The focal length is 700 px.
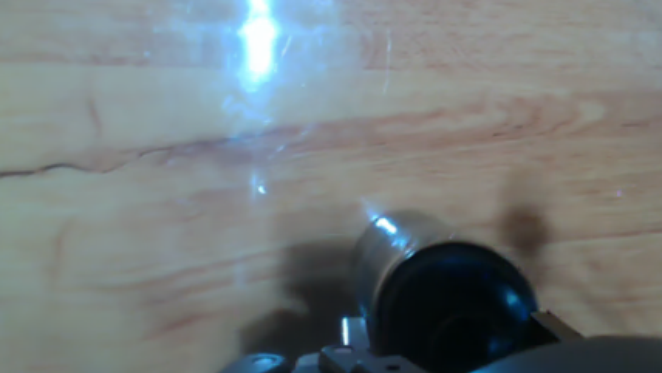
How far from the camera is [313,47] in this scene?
375 millimetres

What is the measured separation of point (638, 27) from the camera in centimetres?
39.0

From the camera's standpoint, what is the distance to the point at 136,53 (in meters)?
0.368

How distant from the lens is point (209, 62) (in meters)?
0.371

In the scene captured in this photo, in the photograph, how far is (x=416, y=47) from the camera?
14.96 inches

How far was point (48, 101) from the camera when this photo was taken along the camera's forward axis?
366mm

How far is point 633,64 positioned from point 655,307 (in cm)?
13.9

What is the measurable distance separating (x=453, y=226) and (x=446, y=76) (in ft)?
0.273

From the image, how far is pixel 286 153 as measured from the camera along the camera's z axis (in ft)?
1.242

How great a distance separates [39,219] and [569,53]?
301mm

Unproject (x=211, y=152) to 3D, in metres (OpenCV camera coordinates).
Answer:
(-0.064, -0.018, 0.375)

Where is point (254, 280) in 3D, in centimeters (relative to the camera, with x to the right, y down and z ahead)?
(-4.2, 5.1, 38.2)

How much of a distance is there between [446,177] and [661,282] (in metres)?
0.139

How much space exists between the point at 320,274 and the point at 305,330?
32mm

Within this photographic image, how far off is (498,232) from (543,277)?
0.037 m

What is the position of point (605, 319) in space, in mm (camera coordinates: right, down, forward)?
(156, 76, 402)

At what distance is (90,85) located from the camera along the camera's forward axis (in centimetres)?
36.7

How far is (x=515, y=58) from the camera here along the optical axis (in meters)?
0.385
